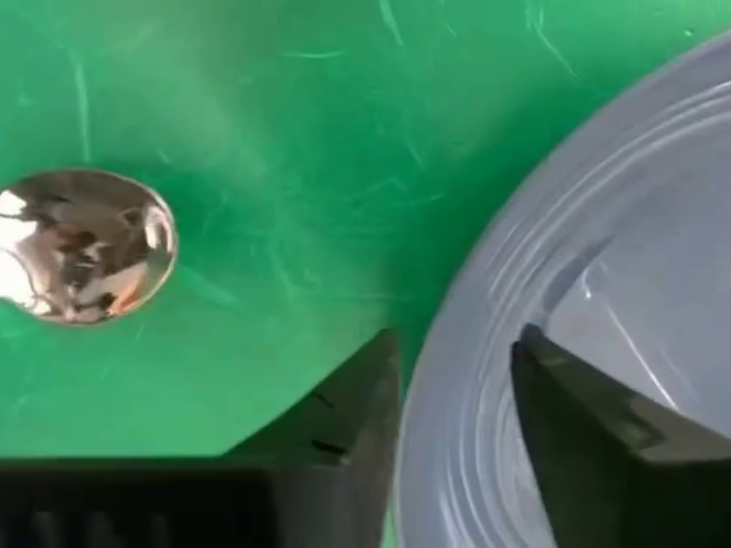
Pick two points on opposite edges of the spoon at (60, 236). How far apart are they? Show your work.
True span ≈ 4.0 cm
Edge pixels: (49, 320), (70, 169)
Span in pixels = sqrt((70 - 49)^2 + (320 - 169)^2) = 152 px
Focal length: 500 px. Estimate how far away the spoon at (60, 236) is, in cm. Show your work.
Distance from the camera = focal length * true span / span in pixels = 500 * 4.0 / 152 = 13.2 cm
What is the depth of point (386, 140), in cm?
13.5
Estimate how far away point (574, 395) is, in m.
0.075
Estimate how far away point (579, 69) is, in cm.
13.4
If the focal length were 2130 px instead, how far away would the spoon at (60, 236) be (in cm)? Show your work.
Distance from the camera = focal length * true span / span in pixels = 2130 * 4.0 / 152 = 56.1 cm
